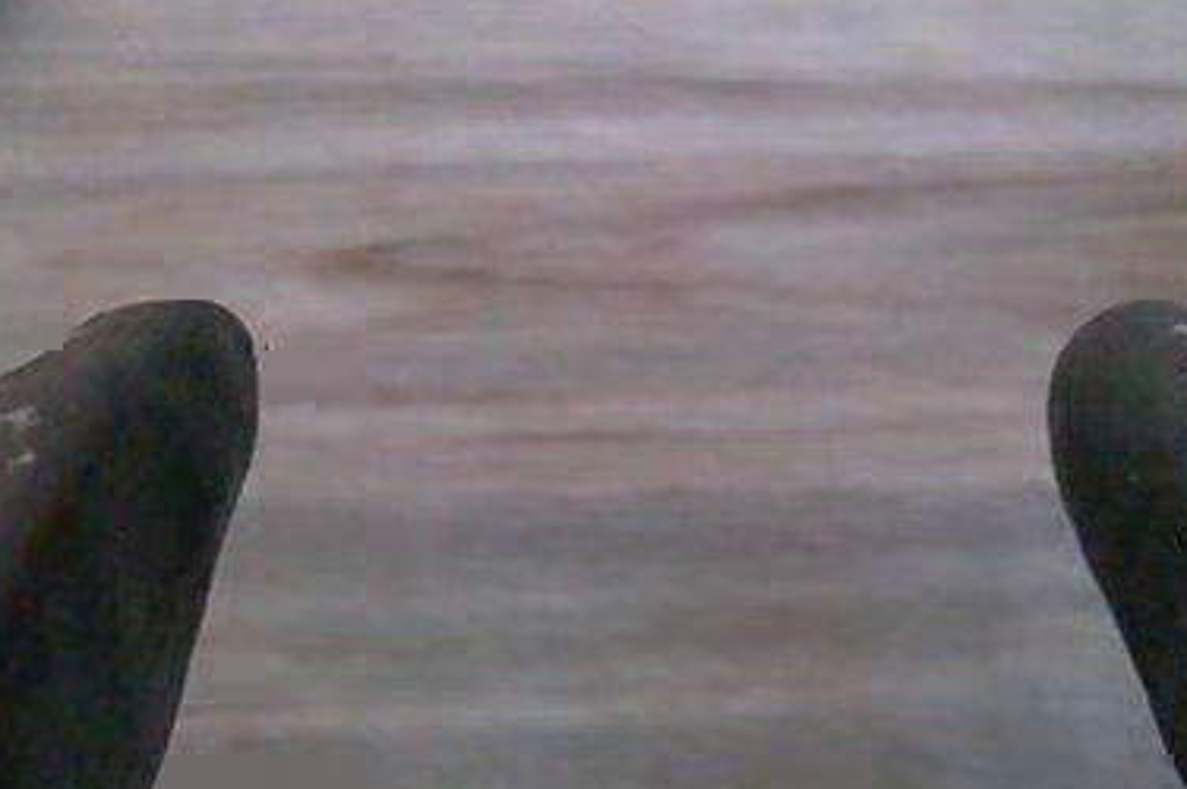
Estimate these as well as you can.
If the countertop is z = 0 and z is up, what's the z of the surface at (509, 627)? 0.0 centimeters
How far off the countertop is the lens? 13.6 centimeters
